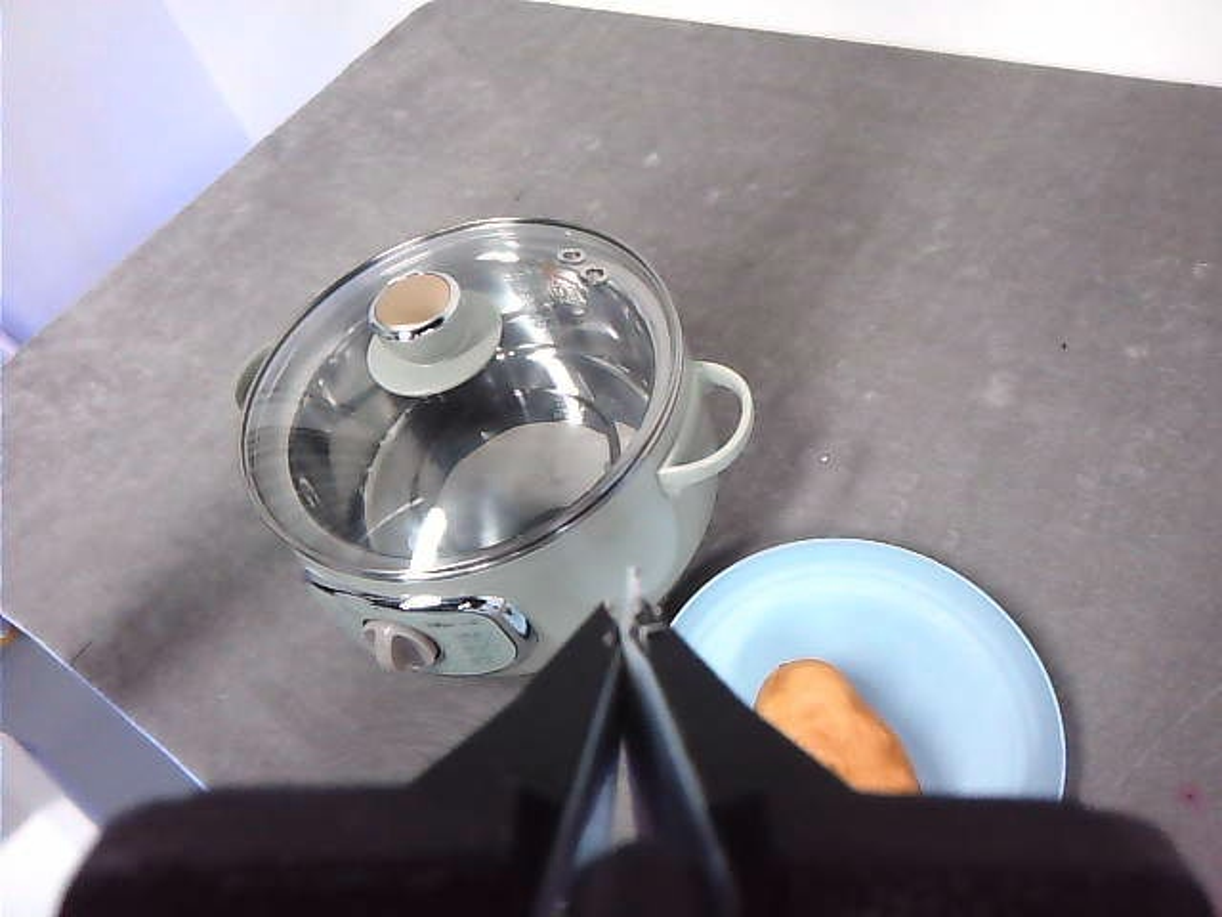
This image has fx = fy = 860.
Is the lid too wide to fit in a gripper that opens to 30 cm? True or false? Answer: false
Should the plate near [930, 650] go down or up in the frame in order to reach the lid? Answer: up
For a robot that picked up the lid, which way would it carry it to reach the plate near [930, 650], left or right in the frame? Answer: right
